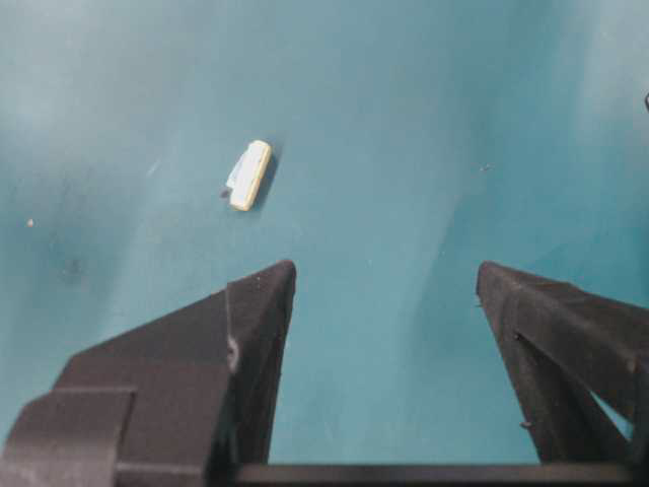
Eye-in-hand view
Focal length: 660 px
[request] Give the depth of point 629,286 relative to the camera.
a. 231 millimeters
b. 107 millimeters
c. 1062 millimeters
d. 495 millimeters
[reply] a. 231 millimeters
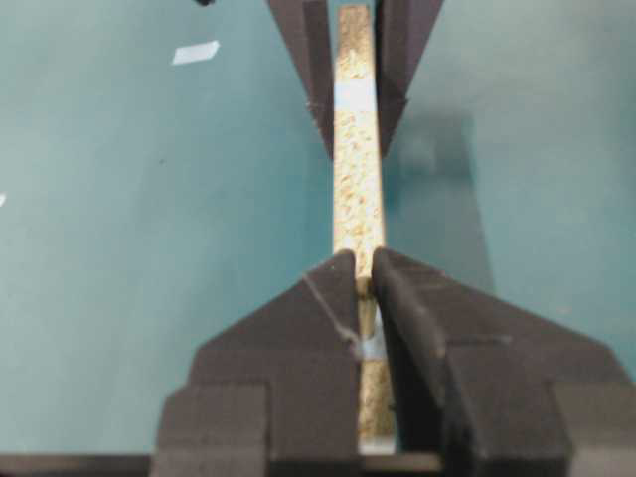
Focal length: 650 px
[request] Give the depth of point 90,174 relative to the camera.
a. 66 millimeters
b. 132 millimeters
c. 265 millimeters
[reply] c. 265 millimeters
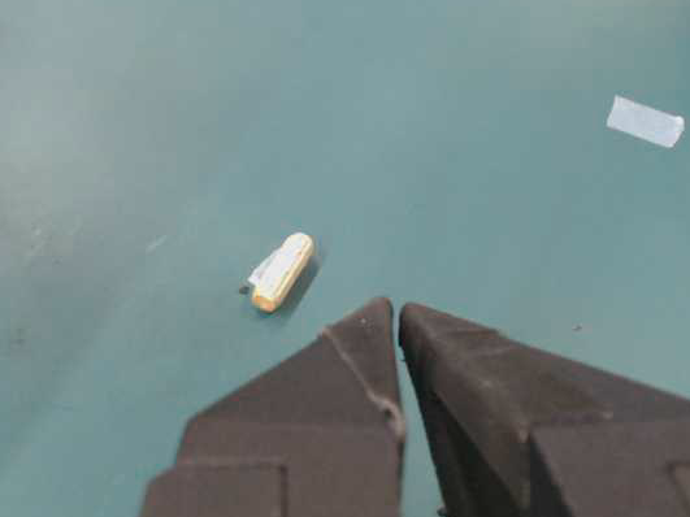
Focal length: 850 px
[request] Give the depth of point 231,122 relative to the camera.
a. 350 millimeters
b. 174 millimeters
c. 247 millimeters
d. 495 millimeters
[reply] c. 247 millimeters
